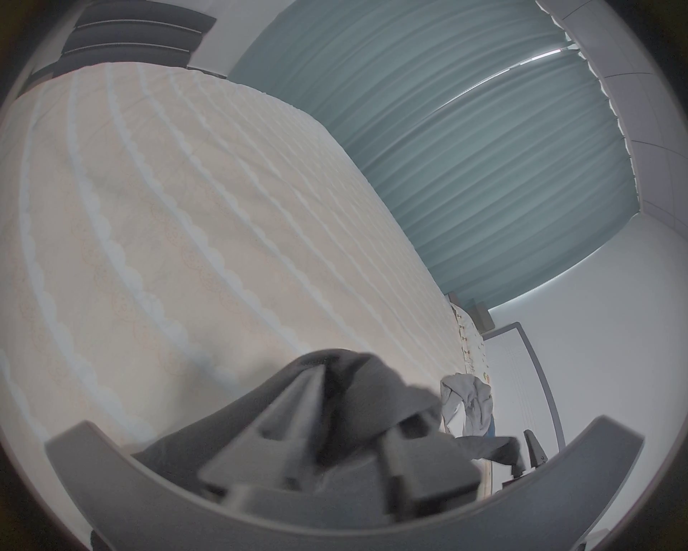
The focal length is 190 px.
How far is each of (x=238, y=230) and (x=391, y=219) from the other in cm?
90.5

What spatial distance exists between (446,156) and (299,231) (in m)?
1.314

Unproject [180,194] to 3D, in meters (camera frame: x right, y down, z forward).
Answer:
(-0.184, -0.090, 0.157)

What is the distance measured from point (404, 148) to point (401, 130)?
0.135 m

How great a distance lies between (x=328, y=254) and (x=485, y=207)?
4.588ft

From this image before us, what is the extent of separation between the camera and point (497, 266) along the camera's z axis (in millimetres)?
1282

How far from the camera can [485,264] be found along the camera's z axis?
131.0cm

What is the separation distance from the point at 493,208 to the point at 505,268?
534mm

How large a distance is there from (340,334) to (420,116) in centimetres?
145.4

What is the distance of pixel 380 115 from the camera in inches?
40.79

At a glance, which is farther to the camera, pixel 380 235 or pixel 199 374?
pixel 380 235

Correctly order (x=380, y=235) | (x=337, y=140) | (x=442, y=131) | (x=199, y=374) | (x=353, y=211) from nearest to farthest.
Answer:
(x=199, y=374)
(x=353, y=211)
(x=380, y=235)
(x=442, y=131)
(x=337, y=140)

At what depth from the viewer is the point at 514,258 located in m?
1.196

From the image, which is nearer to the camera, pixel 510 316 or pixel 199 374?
pixel 199 374

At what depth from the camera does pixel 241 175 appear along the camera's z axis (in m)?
0.248

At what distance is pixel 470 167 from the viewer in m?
1.021

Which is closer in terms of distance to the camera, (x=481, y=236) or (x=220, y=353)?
(x=220, y=353)

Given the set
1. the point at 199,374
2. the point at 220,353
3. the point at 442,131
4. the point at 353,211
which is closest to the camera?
the point at 199,374

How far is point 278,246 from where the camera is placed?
0.811 feet

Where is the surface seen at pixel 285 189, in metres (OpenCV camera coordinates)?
(-0.109, -0.160, 0.321)

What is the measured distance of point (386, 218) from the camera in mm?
878

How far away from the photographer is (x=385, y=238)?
26.74 inches

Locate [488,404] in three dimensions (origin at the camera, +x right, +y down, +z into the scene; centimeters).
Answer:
(44.8, 39.9, 40.3)
